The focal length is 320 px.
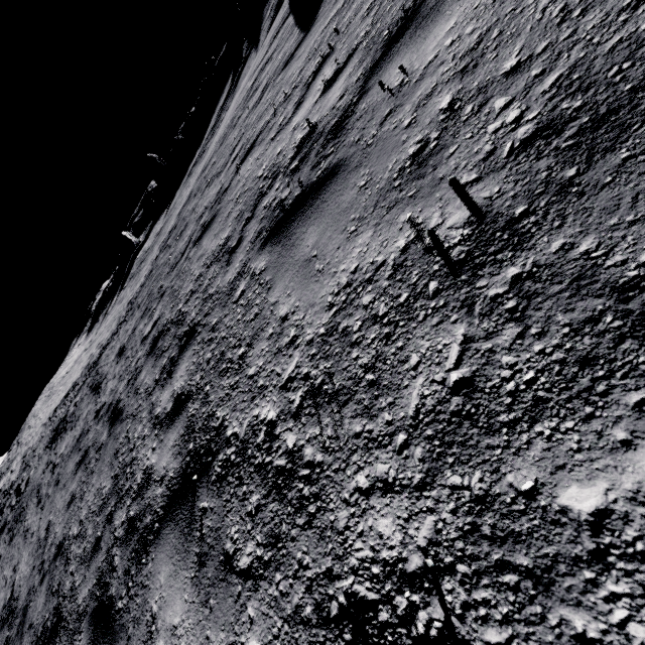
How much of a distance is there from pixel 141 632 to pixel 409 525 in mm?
2464

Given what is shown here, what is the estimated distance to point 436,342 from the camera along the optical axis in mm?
1266

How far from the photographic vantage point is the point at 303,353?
78.0 inches

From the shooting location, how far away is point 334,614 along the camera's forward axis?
3.85 ft

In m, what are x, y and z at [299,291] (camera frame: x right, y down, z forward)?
(-0.16, -0.22, 2.32)

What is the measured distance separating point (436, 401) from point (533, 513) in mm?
415

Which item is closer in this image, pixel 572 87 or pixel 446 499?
pixel 446 499

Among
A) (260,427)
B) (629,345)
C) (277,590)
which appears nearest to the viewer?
(629,345)

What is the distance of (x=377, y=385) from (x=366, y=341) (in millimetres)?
248

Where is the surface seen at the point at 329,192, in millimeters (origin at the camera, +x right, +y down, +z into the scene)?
(52, -1029, 2562)

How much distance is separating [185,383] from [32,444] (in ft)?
79.0

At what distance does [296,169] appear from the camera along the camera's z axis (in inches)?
134

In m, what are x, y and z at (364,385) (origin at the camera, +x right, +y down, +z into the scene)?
(0.19, 0.29, 1.48)

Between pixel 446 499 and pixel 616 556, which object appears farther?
pixel 446 499

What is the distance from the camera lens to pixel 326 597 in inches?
48.3

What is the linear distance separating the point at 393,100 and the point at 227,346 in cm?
242

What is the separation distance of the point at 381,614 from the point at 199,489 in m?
1.78

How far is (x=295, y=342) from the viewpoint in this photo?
2.11 metres

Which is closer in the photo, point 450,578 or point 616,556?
point 616,556

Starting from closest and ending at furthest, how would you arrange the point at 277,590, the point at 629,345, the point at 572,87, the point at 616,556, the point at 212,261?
the point at 616,556, the point at 629,345, the point at 572,87, the point at 277,590, the point at 212,261

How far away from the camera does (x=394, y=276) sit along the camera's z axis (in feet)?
5.24

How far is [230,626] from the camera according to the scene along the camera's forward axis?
5.18 feet

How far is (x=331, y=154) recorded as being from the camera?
2826 mm
